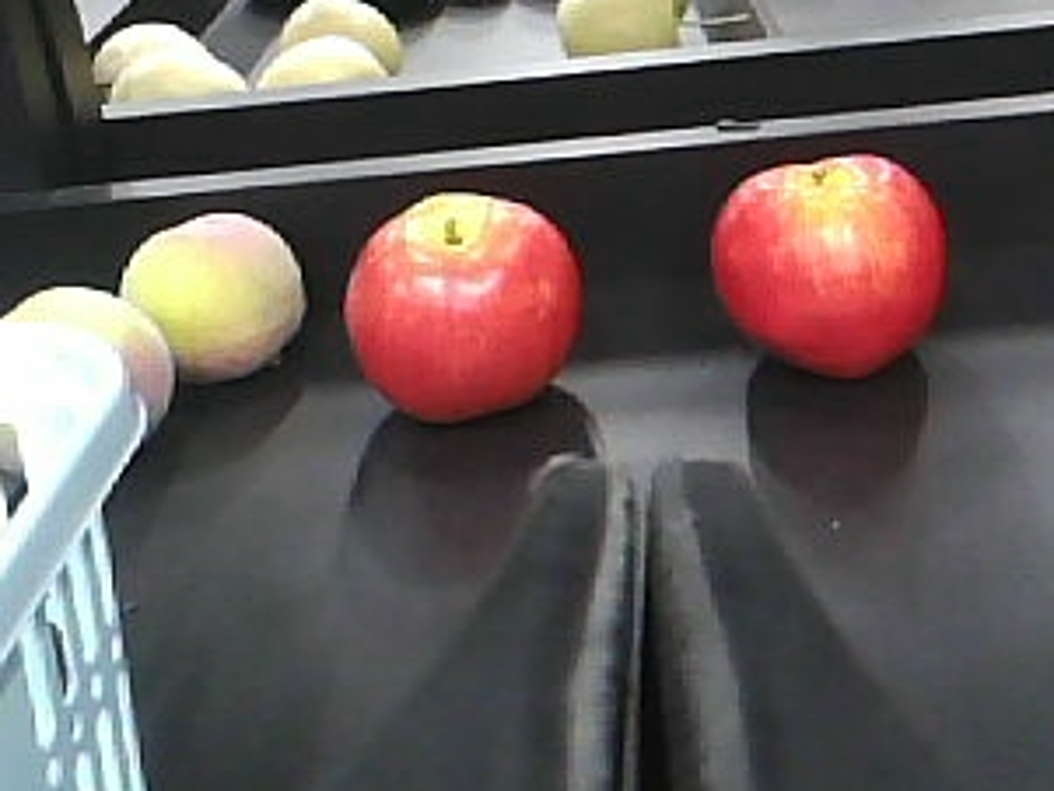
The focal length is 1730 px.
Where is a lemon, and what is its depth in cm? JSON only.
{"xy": [618, 8], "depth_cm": 104.2}
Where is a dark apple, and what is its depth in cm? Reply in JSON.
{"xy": [828, 246], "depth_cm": 68.8}
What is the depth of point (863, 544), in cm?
60.9
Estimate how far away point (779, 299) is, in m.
0.694
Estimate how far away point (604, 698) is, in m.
0.086
